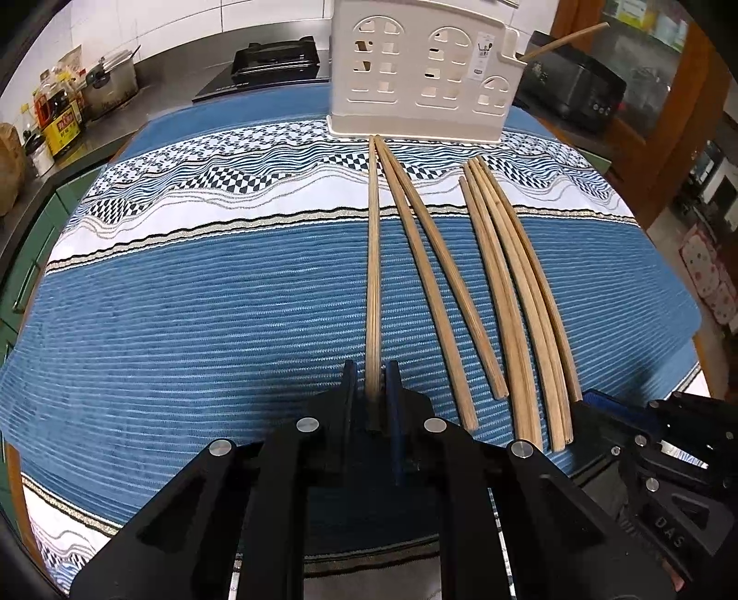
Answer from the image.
1. how far away is the surface at <319, 493> from the surface at <495, 350>
Reply in plain English.
The distance is about 4.3 inches.
2. Distance from camera to the surface at <502, 371>: does it exceed 10 inches? Return a boolean.
false
3. Say the depth of the surface at <495, 350>. Reply in plain English.
The camera is 5.4 inches from the surface at <495, 350>.
4. The surface at <276, 376> is how far from the surface at <502, 371>? Reply in plain English.
Looks like 4.3 inches.
